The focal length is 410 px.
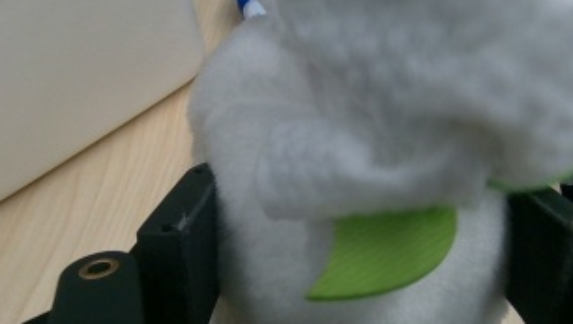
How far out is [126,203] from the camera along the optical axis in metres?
0.317

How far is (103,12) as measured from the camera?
0.871ft

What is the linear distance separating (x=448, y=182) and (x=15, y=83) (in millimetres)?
275

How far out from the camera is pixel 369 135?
0.075m

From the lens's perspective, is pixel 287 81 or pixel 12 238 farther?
pixel 12 238

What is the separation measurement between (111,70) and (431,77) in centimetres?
28.2

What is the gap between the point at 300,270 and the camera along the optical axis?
0.250 feet

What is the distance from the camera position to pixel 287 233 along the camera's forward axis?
0.079 metres

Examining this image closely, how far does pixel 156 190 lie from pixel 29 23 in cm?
13.6

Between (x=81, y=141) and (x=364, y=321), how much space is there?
311 millimetres

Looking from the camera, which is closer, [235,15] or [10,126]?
[10,126]

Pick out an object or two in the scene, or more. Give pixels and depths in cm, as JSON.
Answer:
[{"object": "green leaf", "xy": [390, 253], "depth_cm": 7.3}]

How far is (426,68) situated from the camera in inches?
2.50

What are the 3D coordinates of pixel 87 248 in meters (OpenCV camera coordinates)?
(-0.141, 0.061, 0.301)

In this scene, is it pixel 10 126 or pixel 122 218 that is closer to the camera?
pixel 10 126

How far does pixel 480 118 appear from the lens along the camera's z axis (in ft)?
0.208

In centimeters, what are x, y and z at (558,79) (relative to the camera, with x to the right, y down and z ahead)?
(4.1, -1.2, 5.7)

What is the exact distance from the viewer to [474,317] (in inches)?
3.05
